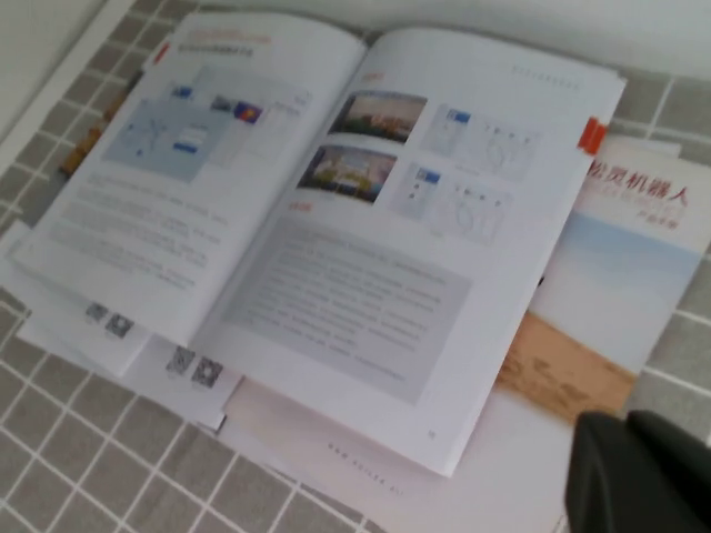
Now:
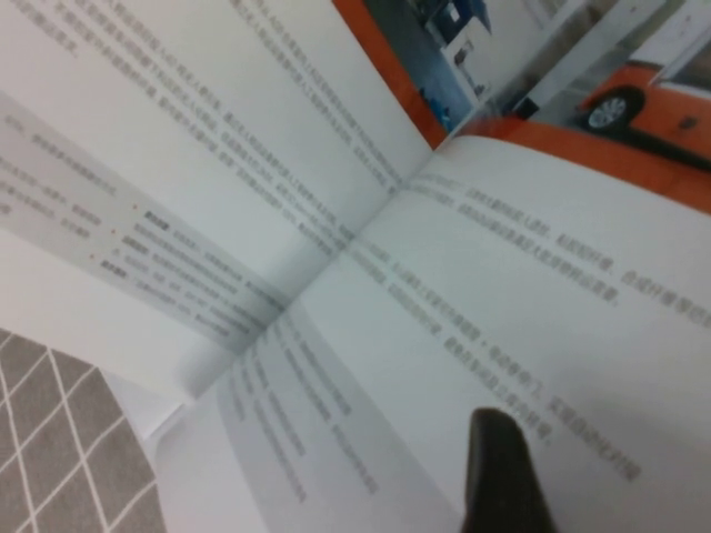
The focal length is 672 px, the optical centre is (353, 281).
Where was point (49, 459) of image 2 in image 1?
[39, 426]
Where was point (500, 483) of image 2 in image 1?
on the gripper
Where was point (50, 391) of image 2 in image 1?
[17, 386]
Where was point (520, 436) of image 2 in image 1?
on the gripper
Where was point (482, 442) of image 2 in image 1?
on the gripper
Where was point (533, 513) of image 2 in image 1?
on the gripper
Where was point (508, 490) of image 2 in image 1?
on the gripper
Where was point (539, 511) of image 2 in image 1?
on the gripper
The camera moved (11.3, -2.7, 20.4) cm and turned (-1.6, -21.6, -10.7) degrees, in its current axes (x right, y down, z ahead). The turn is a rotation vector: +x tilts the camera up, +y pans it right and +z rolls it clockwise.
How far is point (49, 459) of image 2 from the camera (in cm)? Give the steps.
In image 1: (39, 426)
Lens distortion: small
Corrected for the turn = (39, 426) rotated by (1.6, 21.6, 10.7) degrees = (295, 361)
Parallax in x = 295 − 49 = 246 px
Pixels from centre = 295 − 353 = -58 px
Depth = (focal length × move right − pixels from centre × move ahead) / parallax = (672 × 11.3 − (-58) × 20.4) / 246 = (7593.6 − (-1183.2)) / 246 = 8776.8 / 246 = 35.7 cm
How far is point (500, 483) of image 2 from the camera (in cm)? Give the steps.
In image 1: it moves with the camera, so can't triangulate
Depth ≈ 9.2 cm
